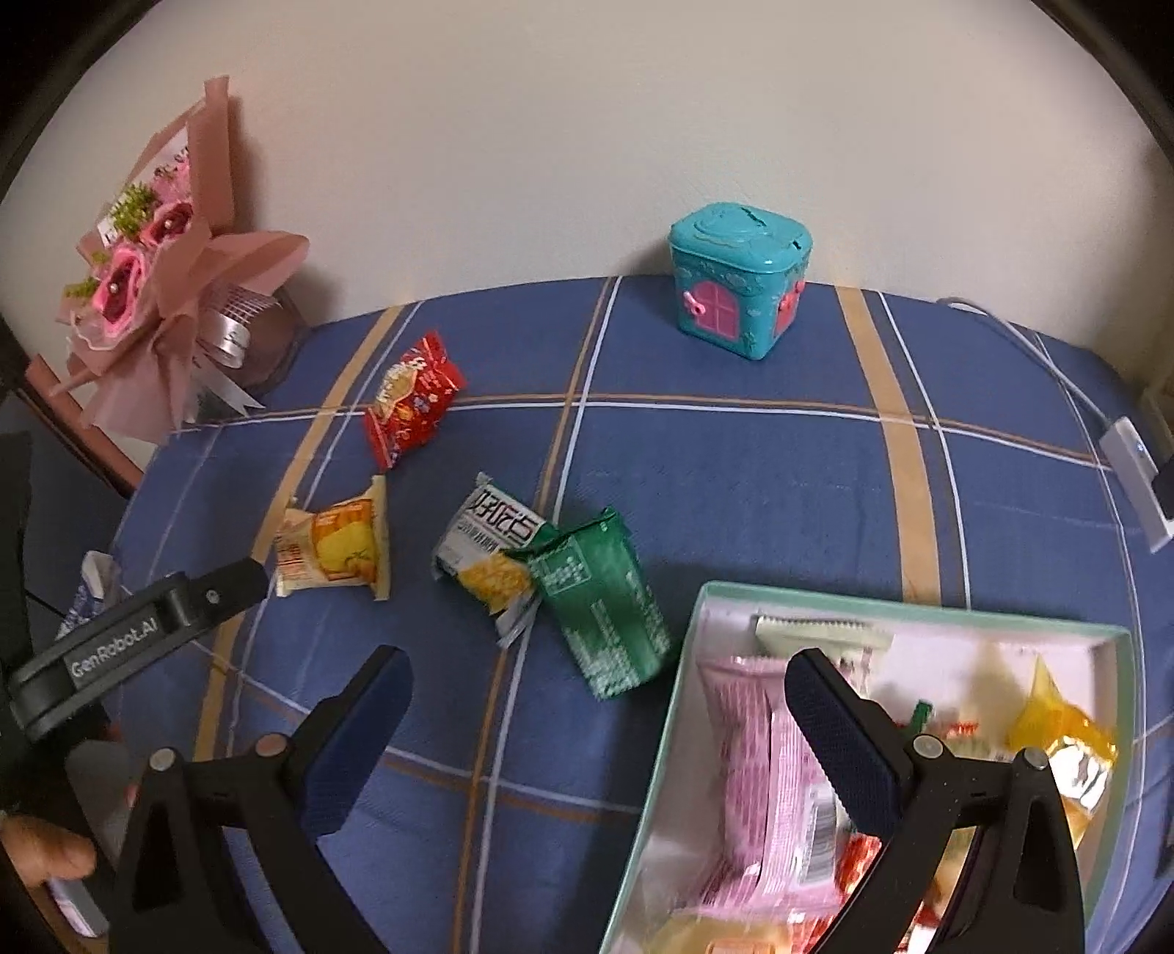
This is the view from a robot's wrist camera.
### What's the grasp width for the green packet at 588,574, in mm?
Looks like 39 millimetres.

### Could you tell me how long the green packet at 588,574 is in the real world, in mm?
Maybe 73 millimetres.

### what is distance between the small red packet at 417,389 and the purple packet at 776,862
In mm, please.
That's roughly 311 millimetres.

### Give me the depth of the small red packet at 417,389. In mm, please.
Roughly 271 millimetres.

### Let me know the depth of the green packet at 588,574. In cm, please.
Around 18 centimetres.

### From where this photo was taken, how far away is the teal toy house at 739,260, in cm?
It's roughly 22 centimetres from the lens.

